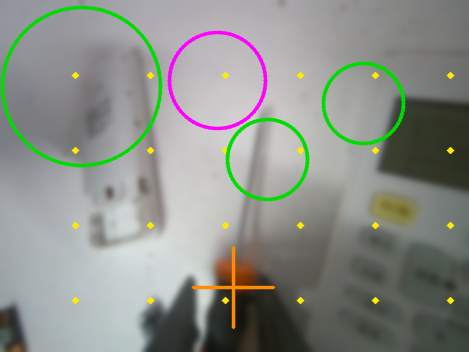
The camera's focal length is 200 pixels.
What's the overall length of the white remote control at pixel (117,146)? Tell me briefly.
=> 12.0 centimeters, roughly.
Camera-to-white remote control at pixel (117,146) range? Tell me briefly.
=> About 12.2 centimeters from the camera.
